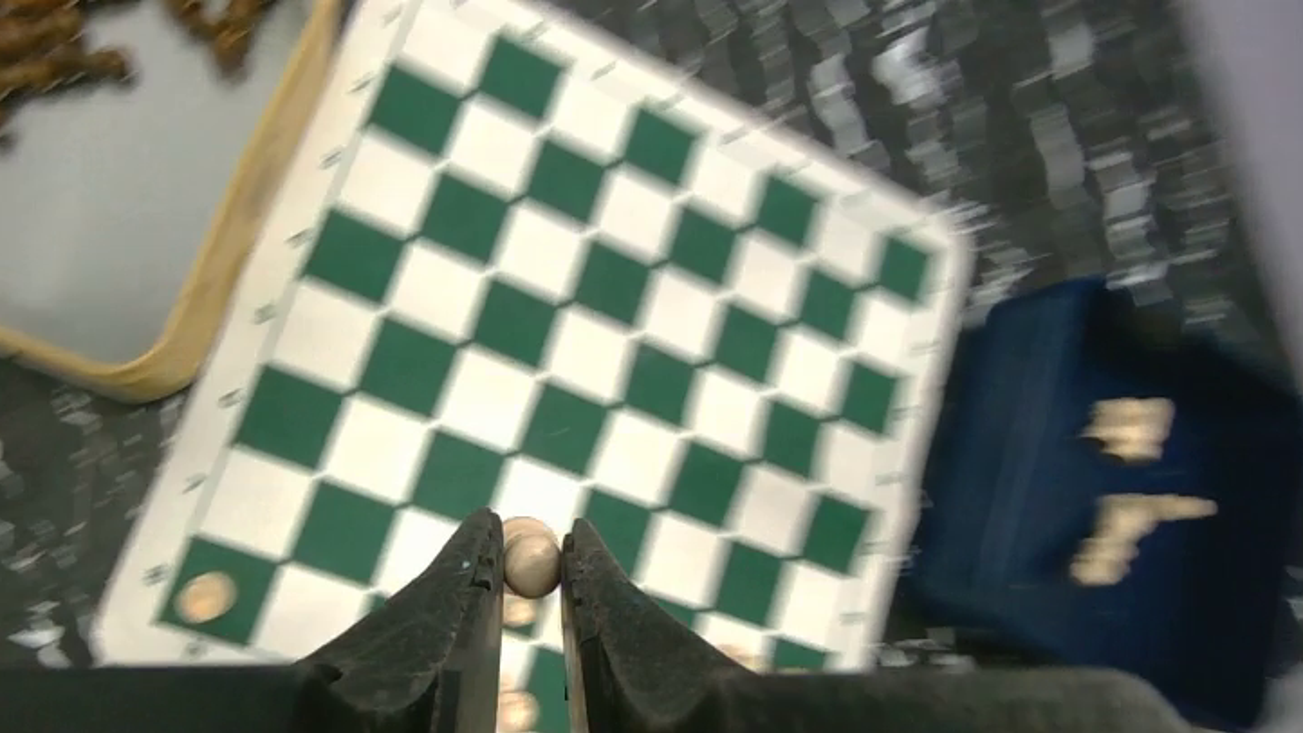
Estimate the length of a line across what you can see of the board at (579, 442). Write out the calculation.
Actual span: about 33.3 cm
Endpoints: (238, 296), (892, 576)
Apparent span = sqrt((892 - 238)^2 + (576 - 296)^2) = 711 px
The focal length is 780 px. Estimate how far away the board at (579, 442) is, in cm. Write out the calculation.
Depth = focal length * actual span / apparent span = 780 * 33.3 / 711 = 36.5 cm
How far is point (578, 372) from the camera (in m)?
0.353
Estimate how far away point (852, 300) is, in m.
0.398
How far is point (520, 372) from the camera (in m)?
0.345
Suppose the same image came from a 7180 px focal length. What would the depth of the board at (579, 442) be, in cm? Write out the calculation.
Depth = focal length * actual span / apparent span = 7180 * 33.3 / 711 = 336.3 cm
